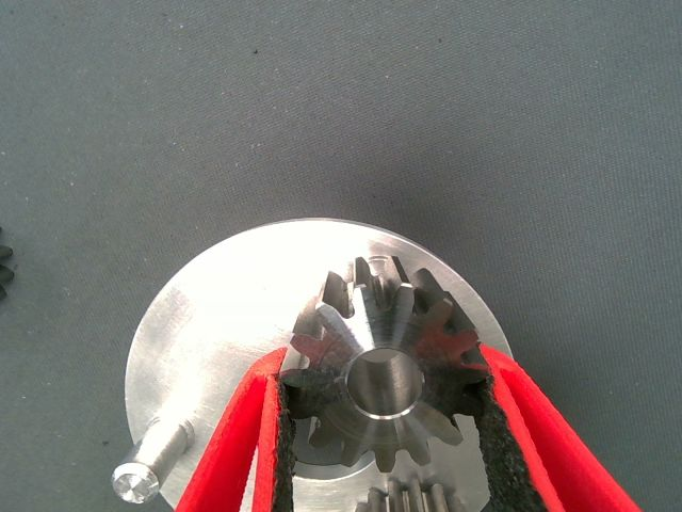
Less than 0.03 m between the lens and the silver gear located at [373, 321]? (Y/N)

N

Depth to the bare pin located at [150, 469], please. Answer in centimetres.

Roughly 12.2 cm from the viewpoint.

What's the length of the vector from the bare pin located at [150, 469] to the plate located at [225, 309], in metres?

Around 0.052 m, point to point.

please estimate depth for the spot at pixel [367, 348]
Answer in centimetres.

Depth: 7.9 cm.

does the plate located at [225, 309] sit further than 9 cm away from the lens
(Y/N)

Y

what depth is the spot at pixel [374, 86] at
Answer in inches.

Its depth is about 4.8 in.

